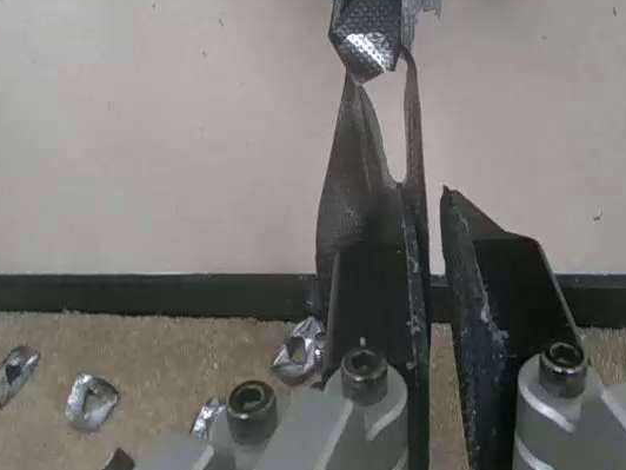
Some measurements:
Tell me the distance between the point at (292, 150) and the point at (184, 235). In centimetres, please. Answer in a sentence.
The point at (292, 150) and the point at (184, 235) are 17.6 cm apart.
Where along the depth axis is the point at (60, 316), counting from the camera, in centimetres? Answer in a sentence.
The point at (60, 316) lies at roughly 77.9 cm from the camera.
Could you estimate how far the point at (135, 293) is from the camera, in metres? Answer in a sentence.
The point at (135, 293) sits 0.710 m from the camera.
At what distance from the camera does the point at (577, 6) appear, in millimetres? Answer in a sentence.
From the lens, the point at (577, 6) is about 354 mm away.
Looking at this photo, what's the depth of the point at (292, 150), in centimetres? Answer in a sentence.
The estimated depth of the point at (292, 150) from the camera is 50.6 cm.
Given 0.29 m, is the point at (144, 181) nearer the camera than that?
No.
